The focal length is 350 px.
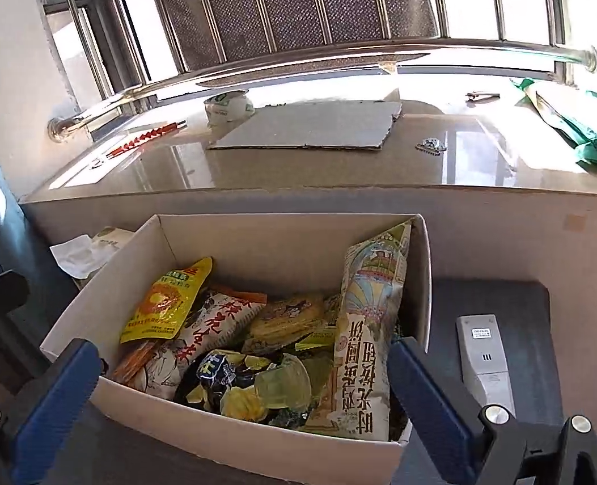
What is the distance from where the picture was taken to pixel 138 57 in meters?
0.783

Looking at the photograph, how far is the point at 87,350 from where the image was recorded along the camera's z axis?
3.49 inches

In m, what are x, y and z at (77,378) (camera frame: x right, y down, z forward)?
(-0.062, 0.040, 0.080)

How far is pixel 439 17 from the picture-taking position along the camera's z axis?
1.851 ft

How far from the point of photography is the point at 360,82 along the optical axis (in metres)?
0.716

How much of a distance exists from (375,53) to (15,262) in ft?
2.717

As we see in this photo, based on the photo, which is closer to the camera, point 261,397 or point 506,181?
point 261,397

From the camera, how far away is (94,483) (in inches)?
9.02

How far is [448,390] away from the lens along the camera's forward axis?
81 mm

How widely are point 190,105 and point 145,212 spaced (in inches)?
20.30

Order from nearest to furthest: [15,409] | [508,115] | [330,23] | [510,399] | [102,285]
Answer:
[15,409] < [510,399] < [102,285] < [508,115] < [330,23]

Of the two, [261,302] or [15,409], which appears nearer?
[15,409]

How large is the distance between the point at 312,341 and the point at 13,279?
23.6 centimetres

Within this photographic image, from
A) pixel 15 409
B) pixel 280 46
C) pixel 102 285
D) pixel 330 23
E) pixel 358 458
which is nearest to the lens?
pixel 15 409

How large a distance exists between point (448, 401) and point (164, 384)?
0.258 m

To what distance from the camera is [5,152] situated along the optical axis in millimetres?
523

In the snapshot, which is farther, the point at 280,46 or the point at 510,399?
the point at 280,46

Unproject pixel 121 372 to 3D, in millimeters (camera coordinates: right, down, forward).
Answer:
(-164, 126, 285)

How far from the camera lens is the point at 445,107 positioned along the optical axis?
0.522 m

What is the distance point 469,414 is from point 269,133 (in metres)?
0.509

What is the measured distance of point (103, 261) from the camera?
38.1cm

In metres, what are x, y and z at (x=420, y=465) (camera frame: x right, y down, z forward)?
(0.107, 0.176, 0.229)

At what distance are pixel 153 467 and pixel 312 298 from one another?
23.2 centimetres
